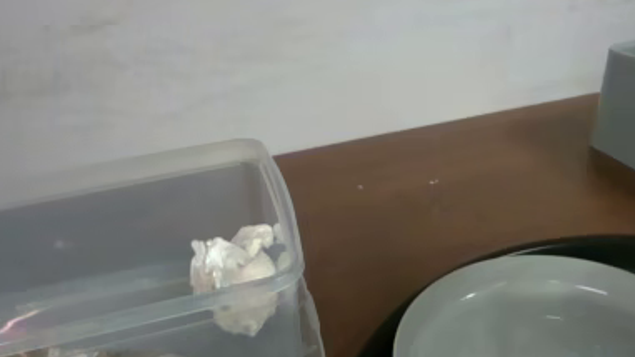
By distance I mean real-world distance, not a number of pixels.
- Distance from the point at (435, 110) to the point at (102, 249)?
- The point at (435, 110) lies at a distance from the point at (102, 249) of about 42.0 cm.
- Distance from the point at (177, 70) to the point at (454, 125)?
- The point at (177, 70) lies at a distance from the point at (454, 125) of about 32.5 cm.
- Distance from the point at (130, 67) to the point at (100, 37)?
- The point at (130, 67) lies at a distance from the point at (100, 37) of about 3.8 cm.
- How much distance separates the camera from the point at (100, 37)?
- From where the picture was taken, the point at (100, 37) is about 54.9 cm away.
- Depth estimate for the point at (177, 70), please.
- The depth of the point at (177, 70) is 57.7 cm.
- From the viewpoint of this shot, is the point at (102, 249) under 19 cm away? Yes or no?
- No.
